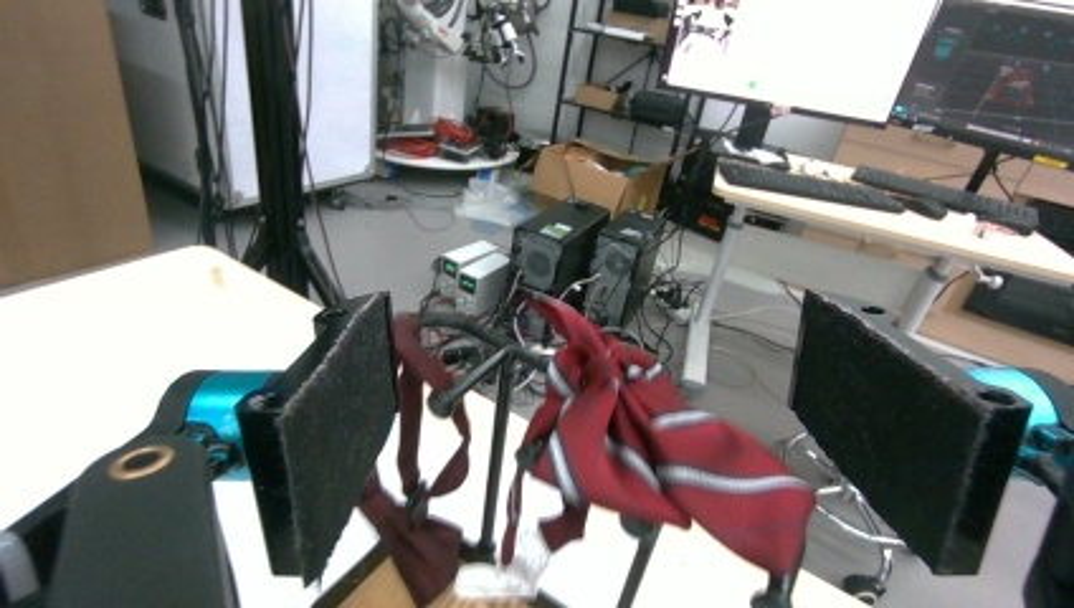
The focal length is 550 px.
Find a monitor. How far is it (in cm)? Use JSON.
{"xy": [783, 57], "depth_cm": 140.9}
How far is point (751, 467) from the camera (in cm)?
19.7
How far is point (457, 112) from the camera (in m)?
2.970
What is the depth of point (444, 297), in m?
1.847
